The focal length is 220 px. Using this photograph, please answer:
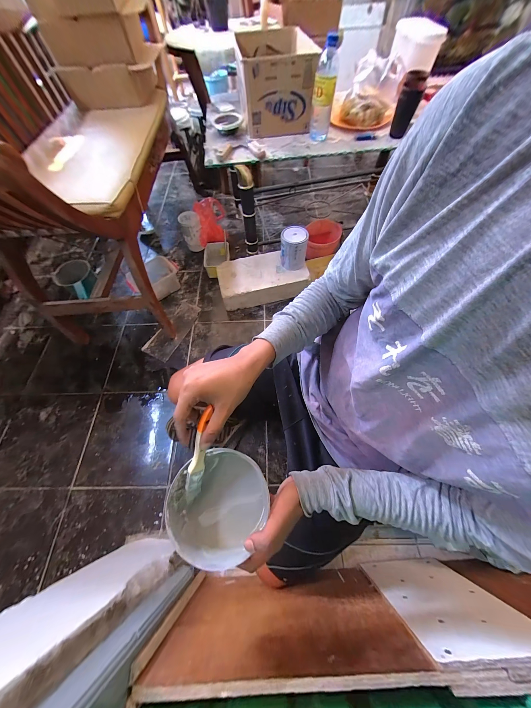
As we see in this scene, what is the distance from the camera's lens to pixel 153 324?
0.955 m

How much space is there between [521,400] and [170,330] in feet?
2.974

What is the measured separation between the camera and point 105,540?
631mm

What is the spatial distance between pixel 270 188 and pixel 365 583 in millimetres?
1182

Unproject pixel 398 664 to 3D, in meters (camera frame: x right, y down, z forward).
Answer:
(0.177, 0.413, 0.297)

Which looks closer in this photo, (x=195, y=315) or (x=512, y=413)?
(x=512, y=413)

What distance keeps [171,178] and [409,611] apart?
2.046 meters

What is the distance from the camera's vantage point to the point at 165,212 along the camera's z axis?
131.0 cm

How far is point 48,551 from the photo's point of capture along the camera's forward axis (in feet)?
2.059

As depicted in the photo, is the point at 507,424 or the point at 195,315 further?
the point at 195,315

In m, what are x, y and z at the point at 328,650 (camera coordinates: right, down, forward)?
(0.092, 0.433, 0.327)

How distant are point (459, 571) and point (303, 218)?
1.433m

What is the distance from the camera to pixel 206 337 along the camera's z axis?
0.929m

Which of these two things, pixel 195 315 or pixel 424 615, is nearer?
pixel 424 615

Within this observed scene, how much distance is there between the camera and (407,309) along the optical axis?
22.4 centimetres

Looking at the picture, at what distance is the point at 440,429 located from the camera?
253mm

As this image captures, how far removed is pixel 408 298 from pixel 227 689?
1.714 feet

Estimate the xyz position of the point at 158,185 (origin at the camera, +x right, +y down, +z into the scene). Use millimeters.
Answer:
(-673, -1060, 1404)

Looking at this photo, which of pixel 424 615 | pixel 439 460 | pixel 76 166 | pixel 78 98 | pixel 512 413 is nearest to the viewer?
pixel 512 413

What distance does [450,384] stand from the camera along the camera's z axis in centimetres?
22.9

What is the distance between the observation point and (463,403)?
0.220 meters

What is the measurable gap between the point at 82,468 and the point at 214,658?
0.650m

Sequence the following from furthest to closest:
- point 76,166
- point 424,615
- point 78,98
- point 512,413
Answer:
point 78,98 → point 76,166 → point 424,615 → point 512,413
